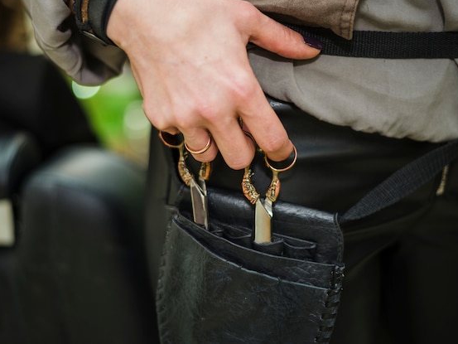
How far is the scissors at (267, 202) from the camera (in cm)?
55.3
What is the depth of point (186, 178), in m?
0.58
